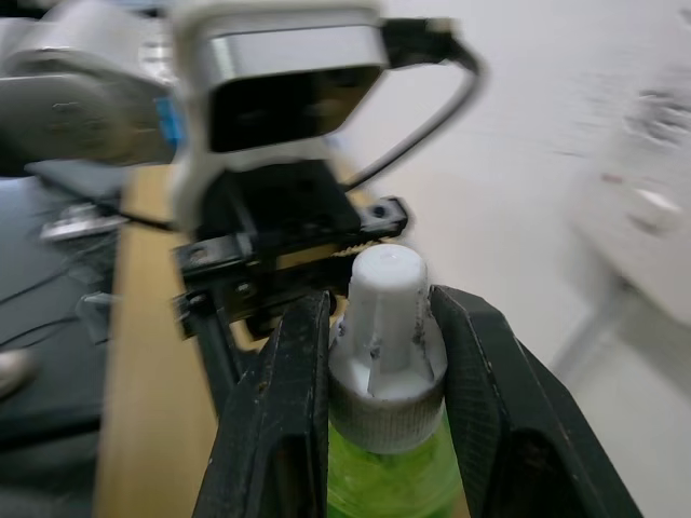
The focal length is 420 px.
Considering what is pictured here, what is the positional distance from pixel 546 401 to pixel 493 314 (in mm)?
19

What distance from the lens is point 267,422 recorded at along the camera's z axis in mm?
61

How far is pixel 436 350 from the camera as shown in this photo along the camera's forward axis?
0.274 feet

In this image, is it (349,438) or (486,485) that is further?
(349,438)

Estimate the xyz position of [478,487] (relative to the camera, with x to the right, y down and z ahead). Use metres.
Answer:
(0.022, 0.037, 0.068)

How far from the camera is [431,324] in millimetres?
86

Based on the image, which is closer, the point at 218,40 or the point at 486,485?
the point at 486,485

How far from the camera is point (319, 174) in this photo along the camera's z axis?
14.7 cm

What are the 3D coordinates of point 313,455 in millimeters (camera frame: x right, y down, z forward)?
(-5, 29, 61)

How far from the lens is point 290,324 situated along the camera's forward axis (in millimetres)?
79

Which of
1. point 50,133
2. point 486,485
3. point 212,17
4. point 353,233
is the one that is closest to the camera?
point 486,485

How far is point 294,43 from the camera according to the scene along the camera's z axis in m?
0.092

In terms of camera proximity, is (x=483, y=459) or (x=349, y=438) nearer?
(x=483, y=459)

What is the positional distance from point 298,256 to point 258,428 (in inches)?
3.10

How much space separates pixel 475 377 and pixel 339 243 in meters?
0.077

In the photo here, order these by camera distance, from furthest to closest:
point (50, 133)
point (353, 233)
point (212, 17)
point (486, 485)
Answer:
point (50, 133), point (353, 233), point (212, 17), point (486, 485)

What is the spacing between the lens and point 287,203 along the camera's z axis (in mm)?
138

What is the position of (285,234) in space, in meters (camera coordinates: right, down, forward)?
(-0.019, -0.008, 0.132)

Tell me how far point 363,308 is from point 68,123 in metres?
0.185

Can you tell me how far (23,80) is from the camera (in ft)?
0.570

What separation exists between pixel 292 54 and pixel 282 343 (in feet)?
0.202

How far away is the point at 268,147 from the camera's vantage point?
13.9 centimetres
